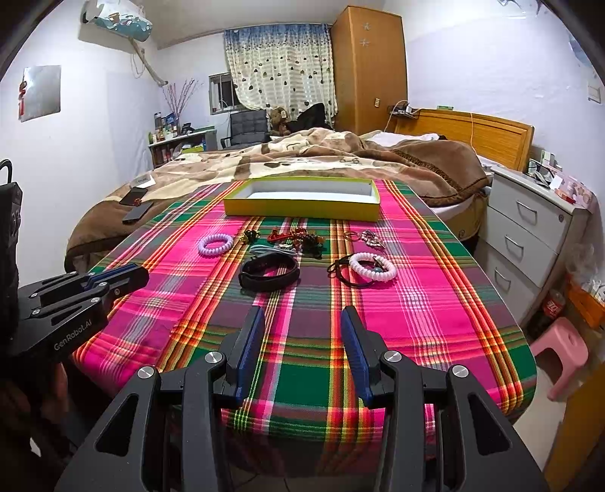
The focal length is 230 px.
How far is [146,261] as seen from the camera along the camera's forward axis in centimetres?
30.0

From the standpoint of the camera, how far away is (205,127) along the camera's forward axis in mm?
2391

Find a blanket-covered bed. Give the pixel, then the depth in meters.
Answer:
[340, 159], 1.129 meters

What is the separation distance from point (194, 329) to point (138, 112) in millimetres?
2731

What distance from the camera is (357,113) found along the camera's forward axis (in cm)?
184.6

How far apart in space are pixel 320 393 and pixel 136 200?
3.059 ft

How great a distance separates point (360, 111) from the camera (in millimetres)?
1836

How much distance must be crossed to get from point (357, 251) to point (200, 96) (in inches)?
119.20

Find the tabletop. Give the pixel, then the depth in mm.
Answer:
(434,326), 185 mm

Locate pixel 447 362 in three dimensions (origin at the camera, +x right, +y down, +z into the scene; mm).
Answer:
(121, 90, 150)

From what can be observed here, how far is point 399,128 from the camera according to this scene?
1.868 metres

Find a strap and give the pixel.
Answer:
(269, 271)

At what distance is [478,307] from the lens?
0.194 metres

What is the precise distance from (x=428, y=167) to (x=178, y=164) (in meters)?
1.381

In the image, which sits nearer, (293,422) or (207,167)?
(293,422)

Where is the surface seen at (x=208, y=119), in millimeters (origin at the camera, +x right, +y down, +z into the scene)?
(-1141, -1667, 2376)

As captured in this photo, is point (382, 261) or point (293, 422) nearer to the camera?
point (293, 422)

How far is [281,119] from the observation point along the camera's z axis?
236.0cm

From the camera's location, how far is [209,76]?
2083 millimetres

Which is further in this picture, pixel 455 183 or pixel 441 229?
pixel 455 183
